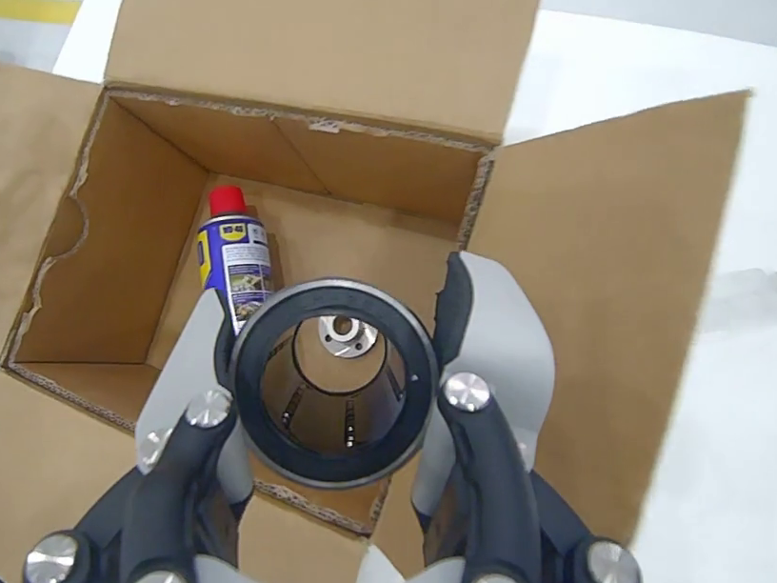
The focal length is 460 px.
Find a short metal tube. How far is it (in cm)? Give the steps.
Location: (327, 463)
Edge pixels: (307, 282), (365, 485)
Span in pixels = √((365 - 307)² + (485 - 282)²) = 211 px
Physical span ≈ 5.0 cm
Depth = focal length · physical span / span in pixels = 460 · 5.0 / 211 = 10.9 cm
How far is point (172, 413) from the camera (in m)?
0.090
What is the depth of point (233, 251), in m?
0.396
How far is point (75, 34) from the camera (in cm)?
58.4
